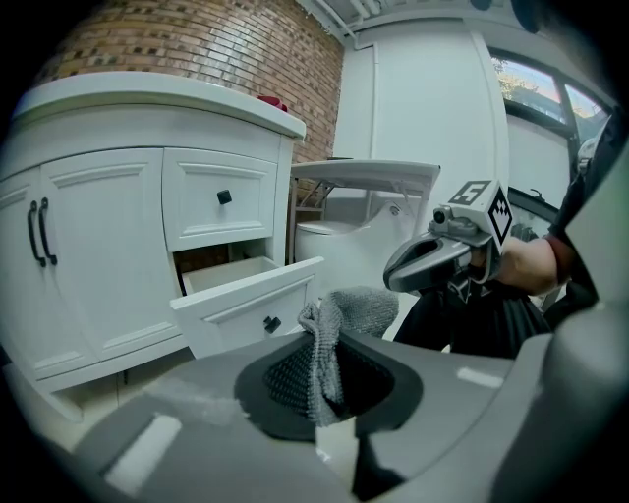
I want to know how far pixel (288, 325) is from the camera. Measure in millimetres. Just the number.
319
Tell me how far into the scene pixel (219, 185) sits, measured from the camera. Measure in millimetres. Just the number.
293
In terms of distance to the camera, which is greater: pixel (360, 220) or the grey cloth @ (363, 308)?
pixel (360, 220)
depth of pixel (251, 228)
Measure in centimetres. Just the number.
39.4
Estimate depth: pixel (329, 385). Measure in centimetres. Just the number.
7.8
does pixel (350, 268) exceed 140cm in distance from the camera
Nope
